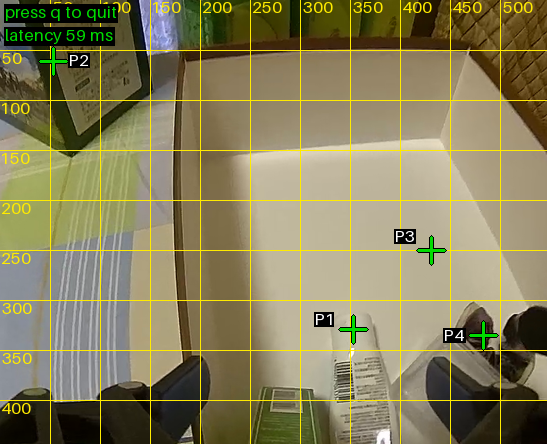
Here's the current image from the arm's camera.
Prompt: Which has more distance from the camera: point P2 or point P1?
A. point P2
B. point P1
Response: A. point P2

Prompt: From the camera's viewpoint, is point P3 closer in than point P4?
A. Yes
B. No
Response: B. No

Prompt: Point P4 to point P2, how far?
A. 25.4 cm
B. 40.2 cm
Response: B. 40.2 cm

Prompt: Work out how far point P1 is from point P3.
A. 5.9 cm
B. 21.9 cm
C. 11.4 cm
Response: C. 11.4 cm

